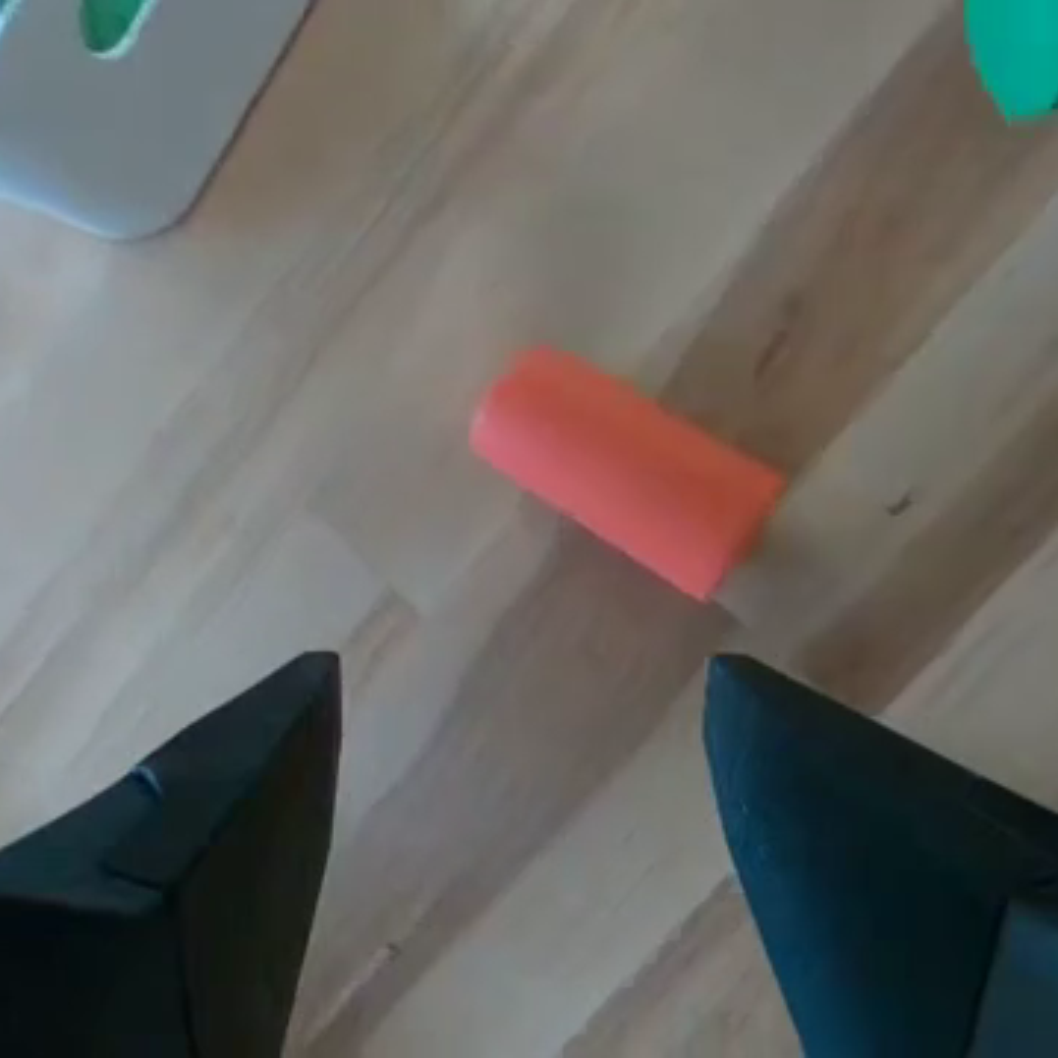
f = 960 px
Measure longest side of the red cylinder. Answer: 0.064 metres
check: width of the red cylinder < 0.07 metres? Yes or no? Answer: yes
Estimate how far from the lens the red cylinder is. Answer: 0.193 metres
